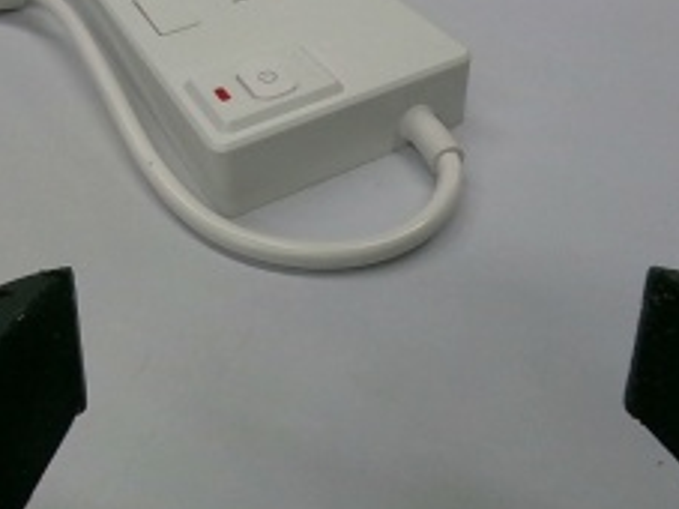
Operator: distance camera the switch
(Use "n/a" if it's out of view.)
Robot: 18.3 centimeters
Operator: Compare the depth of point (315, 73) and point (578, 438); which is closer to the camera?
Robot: Point (578, 438)
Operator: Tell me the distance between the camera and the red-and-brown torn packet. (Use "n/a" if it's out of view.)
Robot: n/a
